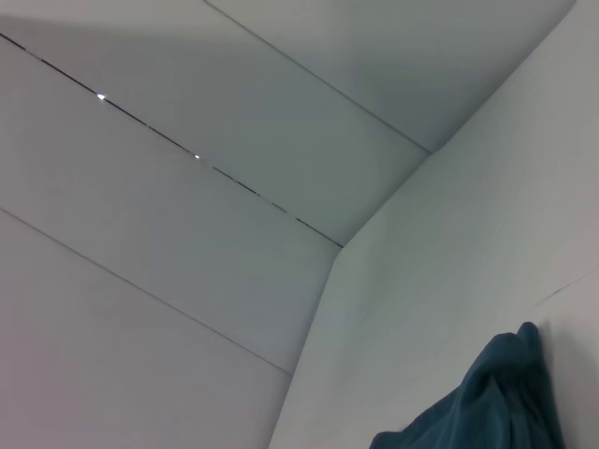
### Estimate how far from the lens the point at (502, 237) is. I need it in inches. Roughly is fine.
The point at (502, 237) has a depth from the camera of 27 inches.

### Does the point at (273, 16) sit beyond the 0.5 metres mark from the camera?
yep

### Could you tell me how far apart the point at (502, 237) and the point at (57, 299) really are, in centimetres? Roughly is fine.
The vector from the point at (502, 237) to the point at (57, 299) has a length of 80 centimetres.

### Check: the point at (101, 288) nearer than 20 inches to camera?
nope

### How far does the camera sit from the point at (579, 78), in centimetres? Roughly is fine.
The point at (579, 78) lies at roughly 74 centimetres from the camera.

